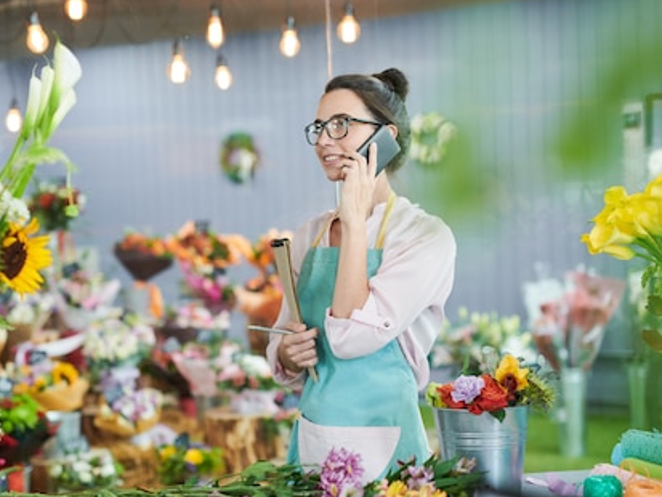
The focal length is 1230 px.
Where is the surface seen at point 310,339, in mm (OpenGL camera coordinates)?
(-45, -193, -2627)

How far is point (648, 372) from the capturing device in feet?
19.8

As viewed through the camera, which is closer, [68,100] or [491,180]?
[68,100]

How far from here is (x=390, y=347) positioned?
266 cm

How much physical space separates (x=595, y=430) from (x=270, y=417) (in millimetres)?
1686

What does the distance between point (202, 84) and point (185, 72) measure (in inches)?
4.5

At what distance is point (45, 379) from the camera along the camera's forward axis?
17.2 feet

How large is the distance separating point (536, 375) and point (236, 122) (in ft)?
15.8

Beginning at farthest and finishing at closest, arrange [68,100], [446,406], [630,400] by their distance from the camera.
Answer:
[630,400]
[446,406]
[68,100]

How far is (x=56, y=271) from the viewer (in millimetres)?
5921

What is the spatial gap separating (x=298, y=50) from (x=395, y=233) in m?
4.14

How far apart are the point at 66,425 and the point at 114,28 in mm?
2315

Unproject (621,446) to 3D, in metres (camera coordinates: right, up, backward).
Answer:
(0.53, -0.36, -2.25)

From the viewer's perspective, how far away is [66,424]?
5.28 meters

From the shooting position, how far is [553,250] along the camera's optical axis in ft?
21.2

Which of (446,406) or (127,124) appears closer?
(446,406)

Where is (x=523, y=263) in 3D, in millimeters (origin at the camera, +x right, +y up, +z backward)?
(1015, -80, -6514)

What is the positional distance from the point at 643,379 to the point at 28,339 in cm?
297

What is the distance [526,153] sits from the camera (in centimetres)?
654

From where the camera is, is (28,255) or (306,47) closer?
(28,255)

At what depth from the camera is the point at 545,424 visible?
248 inches

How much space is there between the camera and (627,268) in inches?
245

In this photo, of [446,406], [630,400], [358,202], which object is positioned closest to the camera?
[446,406]
